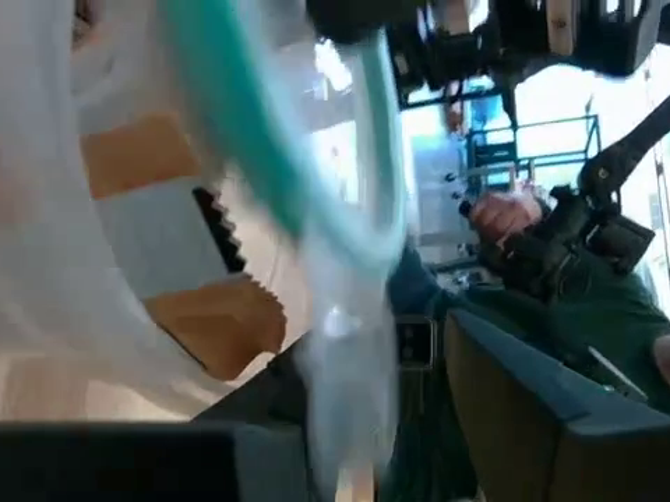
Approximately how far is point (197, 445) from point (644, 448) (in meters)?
0.041

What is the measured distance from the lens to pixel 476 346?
8.3 cm

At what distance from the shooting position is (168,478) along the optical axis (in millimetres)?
36

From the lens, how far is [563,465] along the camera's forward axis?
2.20 inches

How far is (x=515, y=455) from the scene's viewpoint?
6.8 cm

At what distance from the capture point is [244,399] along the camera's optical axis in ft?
0.208

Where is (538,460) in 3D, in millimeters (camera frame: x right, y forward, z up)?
(29, 62, -30)

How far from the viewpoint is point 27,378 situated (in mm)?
137

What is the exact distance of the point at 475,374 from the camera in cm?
8.4

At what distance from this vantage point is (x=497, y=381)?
2.93 inches

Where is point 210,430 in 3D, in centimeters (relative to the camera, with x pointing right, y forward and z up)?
(-0.9, 3.5, -1.4)

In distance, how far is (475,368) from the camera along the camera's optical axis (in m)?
0.084

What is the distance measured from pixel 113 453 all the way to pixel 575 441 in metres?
0.050

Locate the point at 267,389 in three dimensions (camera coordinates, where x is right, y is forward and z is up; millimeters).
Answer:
(-10, 67, -20)
